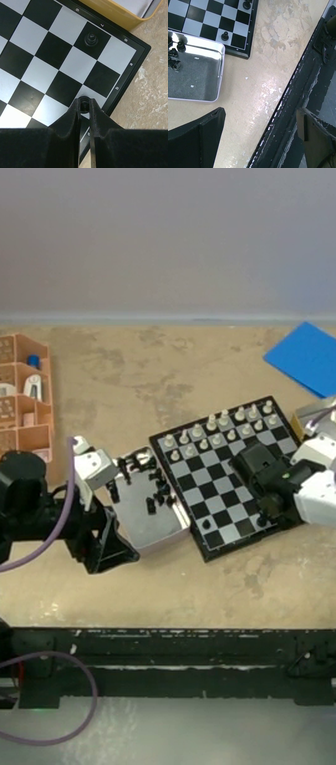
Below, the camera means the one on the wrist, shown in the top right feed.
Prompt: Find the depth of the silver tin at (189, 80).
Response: approximately 310 mm

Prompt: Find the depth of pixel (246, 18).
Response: approximately 361 mm

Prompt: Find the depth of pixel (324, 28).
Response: approximately 439 mm

